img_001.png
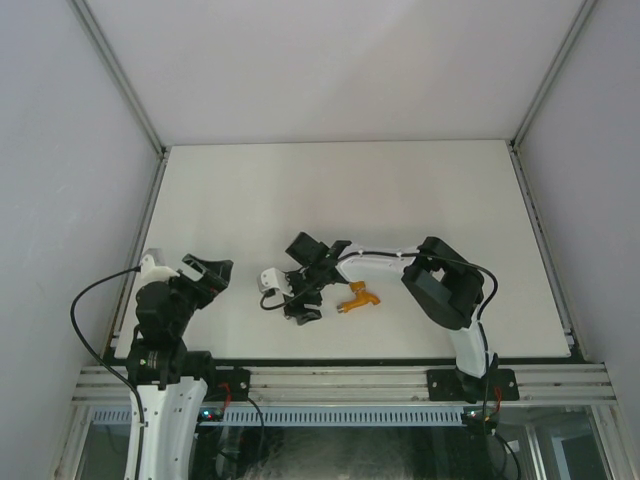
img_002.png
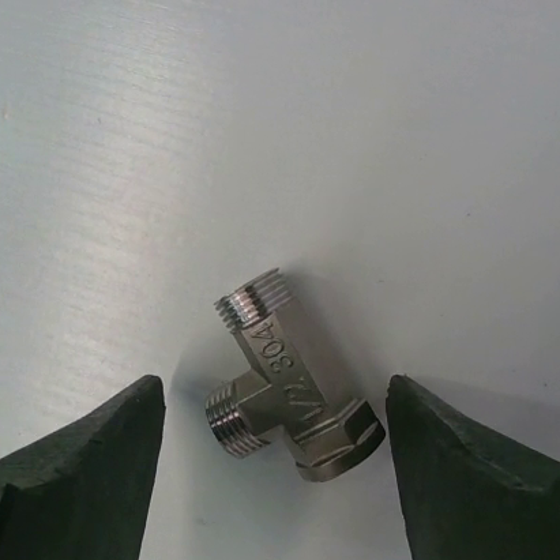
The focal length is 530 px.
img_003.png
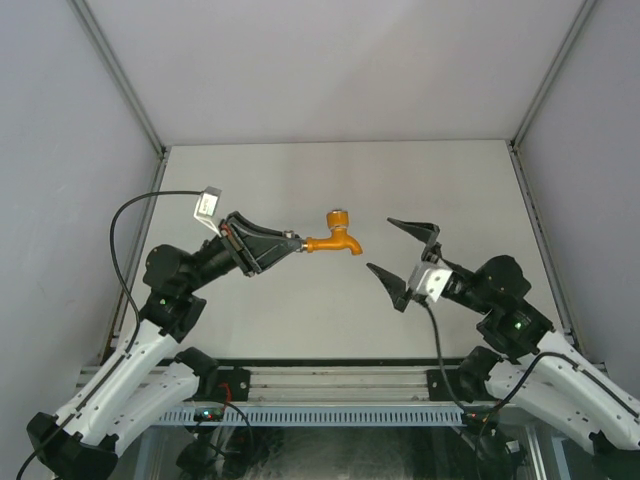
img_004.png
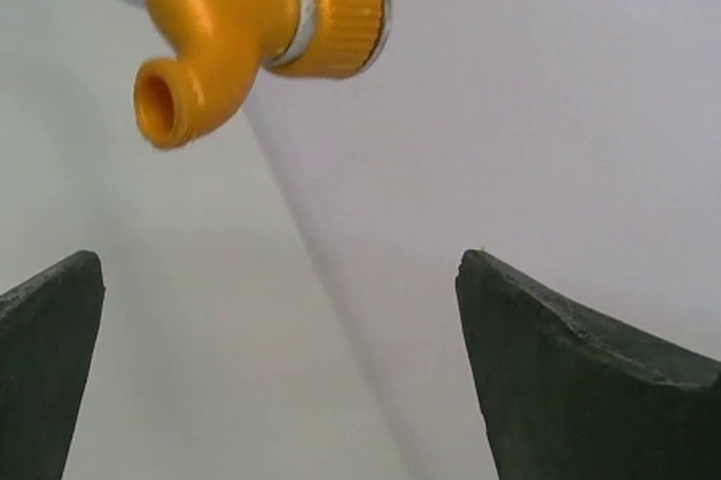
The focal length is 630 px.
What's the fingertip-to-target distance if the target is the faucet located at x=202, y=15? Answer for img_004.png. Measured from the fingertips, the faucet located at x=202, y=15 is 0.062m away.
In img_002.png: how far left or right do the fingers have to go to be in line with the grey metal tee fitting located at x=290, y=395 Relative to the jaws, the side-to-side position of the grey metal tee fitting located at x=290, y=395 is 0.004m right.
